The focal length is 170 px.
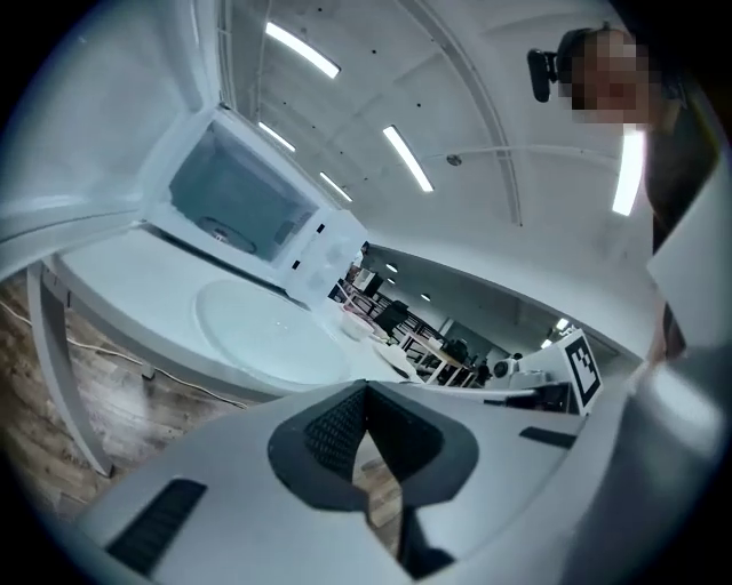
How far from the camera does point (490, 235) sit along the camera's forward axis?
2.599 m

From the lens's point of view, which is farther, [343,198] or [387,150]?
[343,198]

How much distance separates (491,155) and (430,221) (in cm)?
191.0

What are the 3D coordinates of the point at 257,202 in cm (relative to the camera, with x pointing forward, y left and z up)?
(43.5, 33.7, 28.2)

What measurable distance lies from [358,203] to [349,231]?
5524 millimetres

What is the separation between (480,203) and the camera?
8.702 ft

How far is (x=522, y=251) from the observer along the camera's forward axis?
7.054 feet

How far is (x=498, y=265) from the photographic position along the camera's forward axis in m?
2.369

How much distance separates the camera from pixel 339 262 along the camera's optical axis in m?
0.410

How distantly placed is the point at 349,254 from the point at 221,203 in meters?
0.413

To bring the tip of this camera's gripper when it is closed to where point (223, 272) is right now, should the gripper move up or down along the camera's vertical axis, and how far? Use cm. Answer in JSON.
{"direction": "up", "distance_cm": 9.8}

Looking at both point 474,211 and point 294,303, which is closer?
point 294,303

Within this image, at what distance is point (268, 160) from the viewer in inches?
9.55

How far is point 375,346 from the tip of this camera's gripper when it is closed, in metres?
0.386

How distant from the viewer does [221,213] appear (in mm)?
384

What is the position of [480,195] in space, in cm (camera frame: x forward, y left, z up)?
(250.5, -201.5, 177.5)

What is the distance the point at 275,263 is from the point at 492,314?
4.694 metres

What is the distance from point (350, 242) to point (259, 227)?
32.2cm

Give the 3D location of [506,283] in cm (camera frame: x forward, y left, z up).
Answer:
(220.5, -209.4, 16.5)

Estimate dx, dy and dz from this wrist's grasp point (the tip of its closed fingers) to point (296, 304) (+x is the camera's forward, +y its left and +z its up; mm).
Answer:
(300, 186, 29)

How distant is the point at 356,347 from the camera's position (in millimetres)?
403

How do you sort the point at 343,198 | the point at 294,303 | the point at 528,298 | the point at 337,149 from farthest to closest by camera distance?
the point at 343,198 > the point at 337,149 > the point at 528,298 > the point at 294,303

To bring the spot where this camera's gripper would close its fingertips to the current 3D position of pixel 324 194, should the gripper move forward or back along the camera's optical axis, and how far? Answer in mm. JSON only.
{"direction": "forward", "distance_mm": 234}

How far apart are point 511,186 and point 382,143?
8.266ft

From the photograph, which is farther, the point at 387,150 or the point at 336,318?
the point at 387,150

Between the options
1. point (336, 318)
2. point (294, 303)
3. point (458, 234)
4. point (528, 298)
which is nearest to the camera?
point (294, 303)

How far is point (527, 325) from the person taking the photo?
10.241ft
